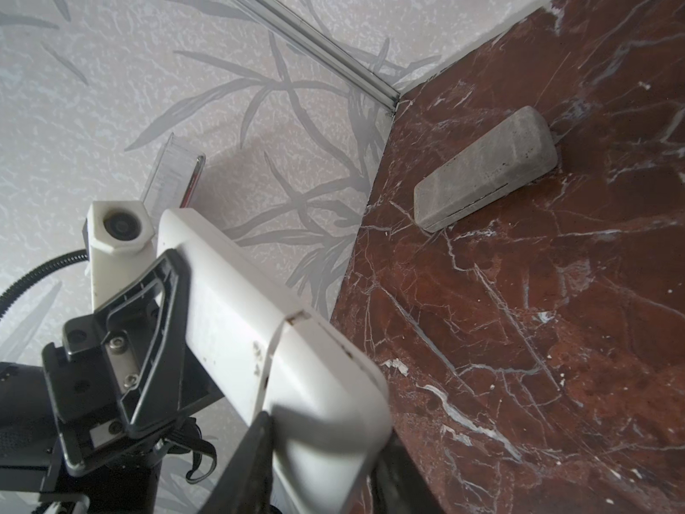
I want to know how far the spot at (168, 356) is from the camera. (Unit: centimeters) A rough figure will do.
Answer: 12
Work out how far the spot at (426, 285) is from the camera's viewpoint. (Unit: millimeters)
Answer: 409
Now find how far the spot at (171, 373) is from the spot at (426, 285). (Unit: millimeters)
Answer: 341
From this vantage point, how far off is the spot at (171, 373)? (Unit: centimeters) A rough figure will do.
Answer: 13
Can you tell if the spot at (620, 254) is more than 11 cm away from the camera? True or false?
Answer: True.
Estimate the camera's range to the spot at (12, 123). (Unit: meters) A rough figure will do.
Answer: 0.41
